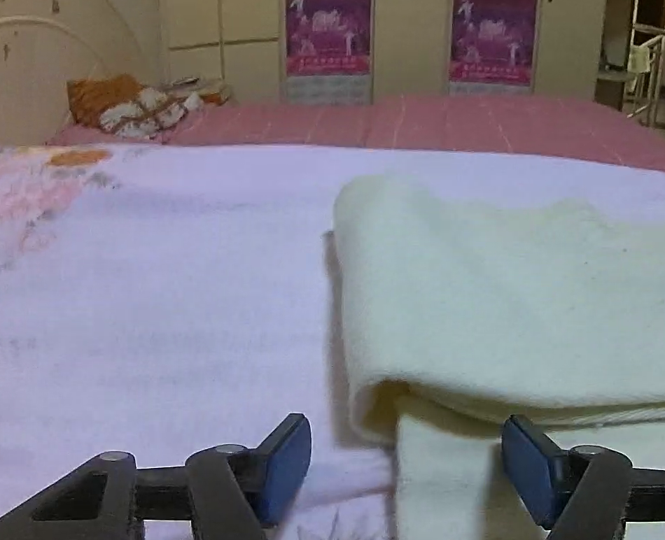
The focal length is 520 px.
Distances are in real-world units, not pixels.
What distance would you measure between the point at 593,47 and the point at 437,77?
30.76 inches

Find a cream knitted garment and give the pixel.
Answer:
(582, 306)

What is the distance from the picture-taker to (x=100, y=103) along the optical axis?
1.53 m

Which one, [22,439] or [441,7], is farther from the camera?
[441,7]

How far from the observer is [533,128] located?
1392mm

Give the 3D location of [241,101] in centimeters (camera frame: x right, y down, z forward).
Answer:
(-44.5, -79.7, 237.6)

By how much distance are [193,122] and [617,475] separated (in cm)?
182.3

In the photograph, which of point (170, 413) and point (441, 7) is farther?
point (441, 7)

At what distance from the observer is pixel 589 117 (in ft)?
5.07

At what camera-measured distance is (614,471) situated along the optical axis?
0.264 feet

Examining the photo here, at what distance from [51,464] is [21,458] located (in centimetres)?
1.3

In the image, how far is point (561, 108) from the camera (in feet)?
5.41

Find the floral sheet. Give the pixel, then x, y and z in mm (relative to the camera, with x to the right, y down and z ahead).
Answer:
(92, 306), at (-107, 15, 214)

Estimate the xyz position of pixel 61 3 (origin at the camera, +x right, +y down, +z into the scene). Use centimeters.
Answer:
(-87.9, -83.8, 133.2)

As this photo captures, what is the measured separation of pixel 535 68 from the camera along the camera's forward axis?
86.02 inches

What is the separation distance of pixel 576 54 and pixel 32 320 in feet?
8.30

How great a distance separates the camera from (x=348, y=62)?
225.6cm

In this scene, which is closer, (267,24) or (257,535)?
(257,535)

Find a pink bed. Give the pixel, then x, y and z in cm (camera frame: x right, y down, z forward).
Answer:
(442, 124), at (30.2, -41.5, 141.8)

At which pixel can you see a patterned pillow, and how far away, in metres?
(127, 103), 1.558 metres

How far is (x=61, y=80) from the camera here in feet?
4.62
